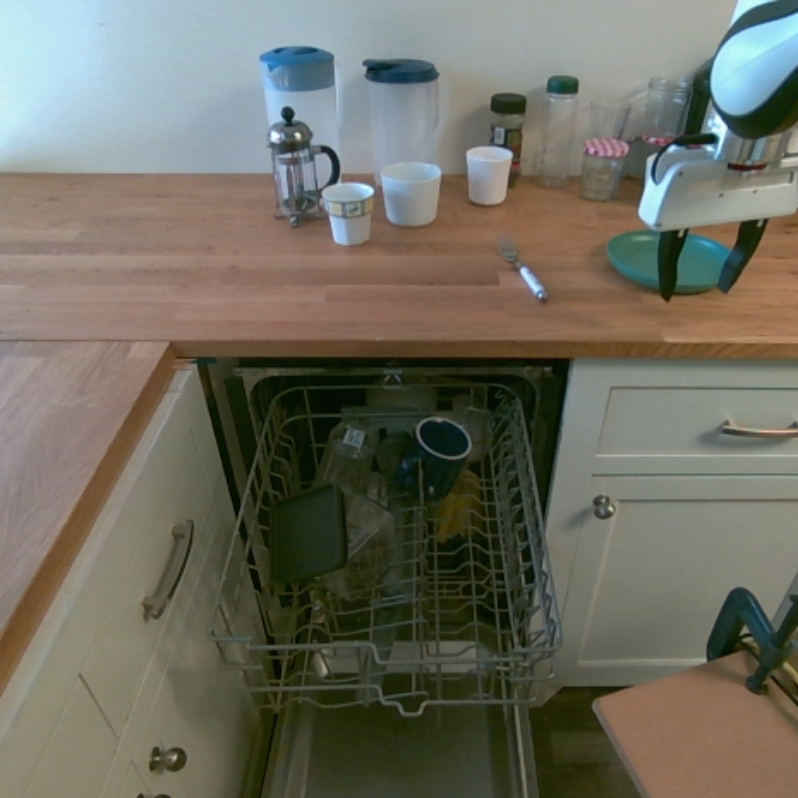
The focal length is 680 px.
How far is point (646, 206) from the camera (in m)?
0.73
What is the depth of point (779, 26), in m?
0.53
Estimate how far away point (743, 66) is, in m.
0.55
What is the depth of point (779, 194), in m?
0.76
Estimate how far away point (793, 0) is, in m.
0.52
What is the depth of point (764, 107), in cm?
55.1
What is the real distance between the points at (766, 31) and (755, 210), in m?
0.26
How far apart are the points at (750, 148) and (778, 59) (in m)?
0.16
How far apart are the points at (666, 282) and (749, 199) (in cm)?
12.0
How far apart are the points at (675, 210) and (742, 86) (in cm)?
18.0
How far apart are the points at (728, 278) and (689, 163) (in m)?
0.19
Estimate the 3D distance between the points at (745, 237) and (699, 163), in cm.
13.8
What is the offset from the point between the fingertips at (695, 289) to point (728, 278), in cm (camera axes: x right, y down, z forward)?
3.9, -1.2, -0.2
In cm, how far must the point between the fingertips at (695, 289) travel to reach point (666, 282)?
5.6
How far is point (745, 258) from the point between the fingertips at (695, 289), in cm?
6.4
